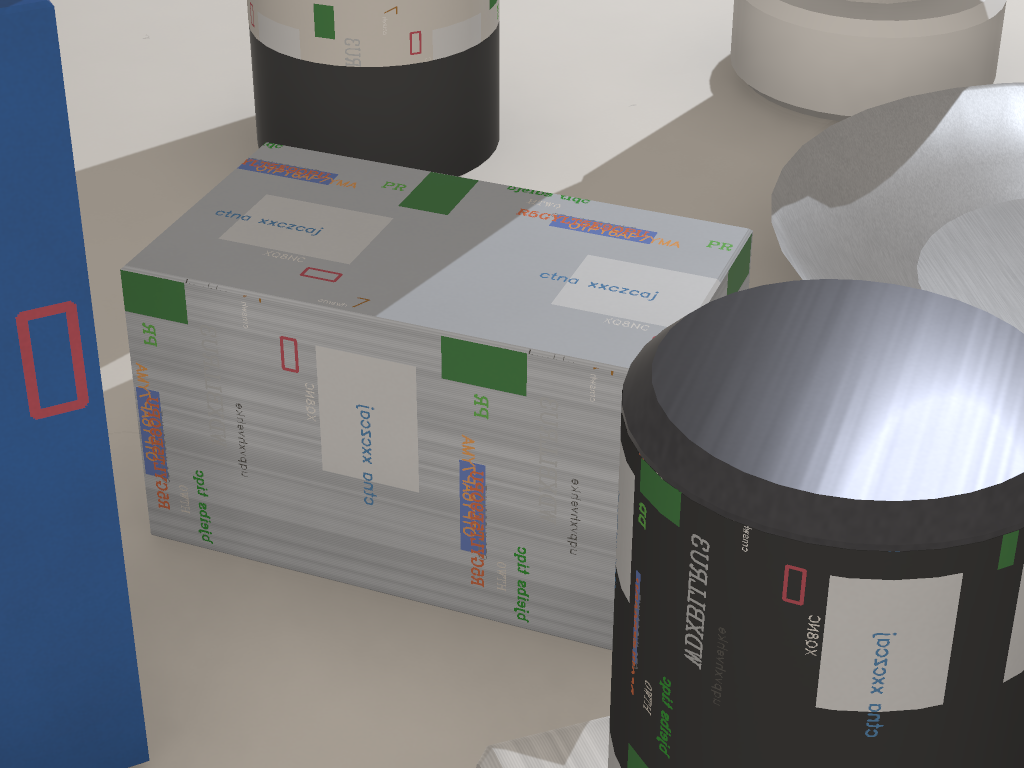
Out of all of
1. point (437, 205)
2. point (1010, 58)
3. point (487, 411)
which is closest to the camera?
point (487, 411)

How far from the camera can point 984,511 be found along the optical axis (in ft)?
0.845

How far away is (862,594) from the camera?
0.259 meters

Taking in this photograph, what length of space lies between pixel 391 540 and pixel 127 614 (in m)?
0.072

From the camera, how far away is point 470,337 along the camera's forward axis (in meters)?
0.392

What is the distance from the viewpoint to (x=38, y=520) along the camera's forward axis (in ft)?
1.153

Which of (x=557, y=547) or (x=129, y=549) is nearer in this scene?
(x=557, y=547)

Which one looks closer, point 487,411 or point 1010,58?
point 487,411

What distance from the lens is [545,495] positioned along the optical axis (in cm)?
40.4

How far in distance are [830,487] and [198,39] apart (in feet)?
1.582

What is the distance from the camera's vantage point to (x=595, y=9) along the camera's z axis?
721 mm

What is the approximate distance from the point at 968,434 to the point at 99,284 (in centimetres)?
33.3

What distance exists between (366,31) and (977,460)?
34.3 centimetres

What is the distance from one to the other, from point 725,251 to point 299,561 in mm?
115

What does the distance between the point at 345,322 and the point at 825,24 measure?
278 millimetres

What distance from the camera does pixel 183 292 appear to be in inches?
16.25

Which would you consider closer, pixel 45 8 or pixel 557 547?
pixel 45 8

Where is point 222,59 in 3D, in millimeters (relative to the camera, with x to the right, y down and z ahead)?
(-99, -110, 682)

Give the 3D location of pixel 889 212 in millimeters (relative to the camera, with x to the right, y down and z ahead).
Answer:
(107, -49, 568)

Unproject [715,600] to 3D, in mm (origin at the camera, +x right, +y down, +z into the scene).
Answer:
(27, 29, 269)

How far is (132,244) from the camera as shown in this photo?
570 mm

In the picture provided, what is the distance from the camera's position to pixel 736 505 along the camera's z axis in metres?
0.261

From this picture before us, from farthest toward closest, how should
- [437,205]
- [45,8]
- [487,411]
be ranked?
[437,205] > [487,411] > [45,8]
